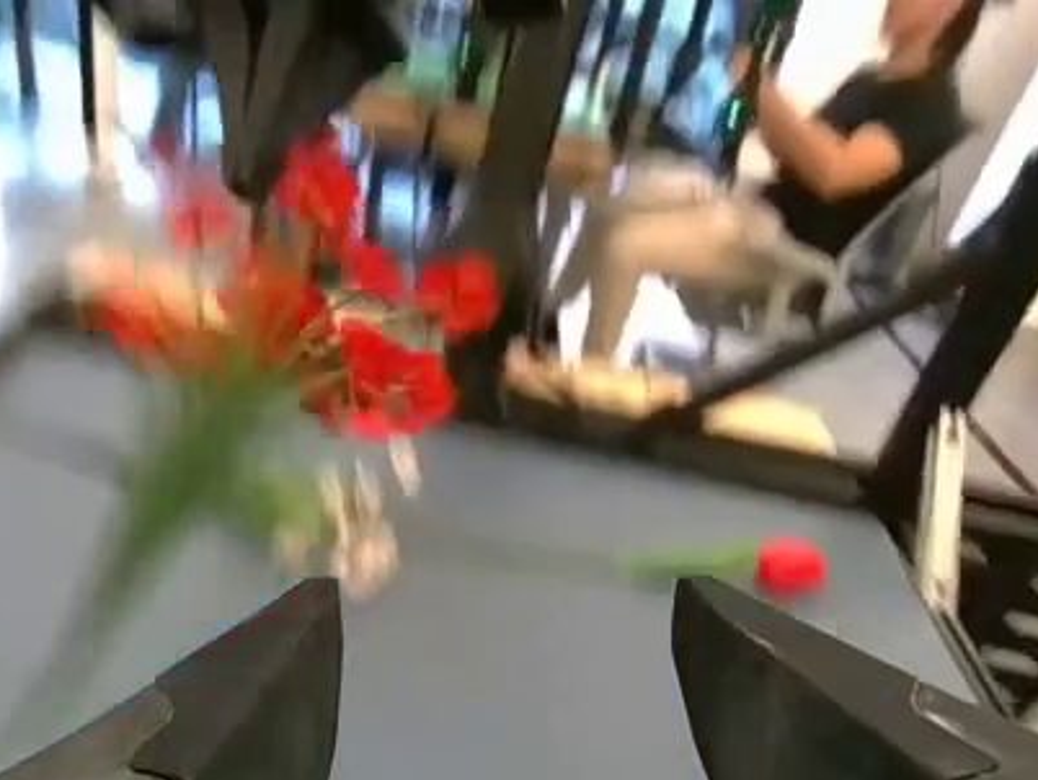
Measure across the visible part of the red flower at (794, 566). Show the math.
Actual size: about 4.8 cm
Opposite edges: (757, 566), (824, 566)
Apparent size = 824 - 757 = 67 px
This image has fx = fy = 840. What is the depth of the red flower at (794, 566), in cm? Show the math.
Depth = focal length * actual size / apparent size = 840 * 4.8 / 67 = 60.2 cm
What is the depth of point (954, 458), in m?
0.65
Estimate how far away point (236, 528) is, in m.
0.54
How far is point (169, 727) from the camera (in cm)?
6.7
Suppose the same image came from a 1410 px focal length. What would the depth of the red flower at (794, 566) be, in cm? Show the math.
Depth = focal length * actual size / apparent size = 1410 * 4.8 / 67 = 101.0 cm
